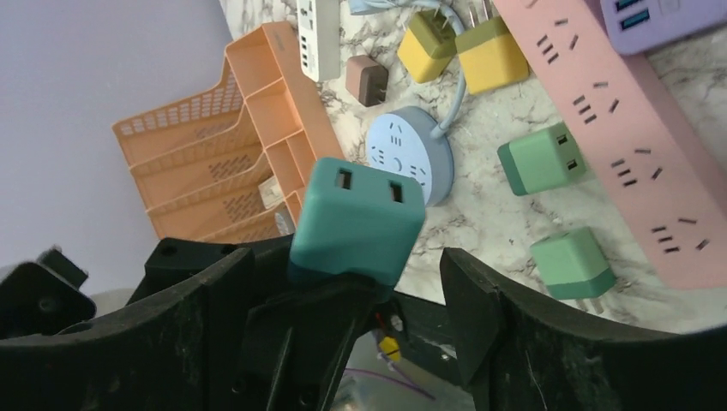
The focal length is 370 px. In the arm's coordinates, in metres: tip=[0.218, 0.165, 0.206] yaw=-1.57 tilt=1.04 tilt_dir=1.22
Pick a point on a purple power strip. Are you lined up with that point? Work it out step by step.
Purple power strip: pixel (647, 23)
Where the gripper would land if lowered vertically: (349, 253)
Gap right in the image ≈ 0.011 m
Gap up in the image ≈ 0.075 m
Image right, in the arm's axes = (cos(yaw), sin(yaw)) = (cos(-1.57), sin(-1.57)) = (0.001, -1.000)
Image up, in the arm's axes = (-sin(yaw), cos(yaw)) = (1.000, 0.001)
Move = gap right × image right + gap up × image up = 0.011 × (0.001, -1.000) + 0.075 × (1.000, 0.001) = (0.075, -0.011) m
Goal = tip + move = (0.218, 0.165) + (0.075, -0.011) = (0.293, 0.154) m
Distance to move = √(0.075² + (-0.011)²) = 0.076 m
Lined up (within 0.02 m)? 0.076 ≥ 0.02, so no
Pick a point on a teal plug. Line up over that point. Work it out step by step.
Teal plug: pixel (541, 158)
Where the gripper would land if lowered vertically: (349, 253)
Gap right in the image ≈ -0.026 m, after correcting for the viewing angle (in raw pixels, the point is right of the landing spot)
Gap up in the image ≈ -0.011 m, after correcting for the viewing angle (in raw pixels, the point is above the landing spot)
Image right, in the arm's axes = (cos(yaw), sin(yaw)) = (cos(-1.57), sin(-1.57)) = (0.001, -1.000)
Image up, in the arm's axes = (-sin(yaw), cos(yaw)) = (1.000, 0.001)
Move = gap right × image right + gap up × image up = -0.026 × (0.001, -1.000) + (-0.011) × (1.000, 0.001) = (-0.011, 0.026) m
Goal = tip + move = (0.218, 0.165) + (-0.011, 0.026) = (0.207, 0.191) m
Distance to move = √((-0.011)² + 0.026²) = 0.028 m
Lined up already (within 0.02 m)? 0.028 ≥ 0.02, so no
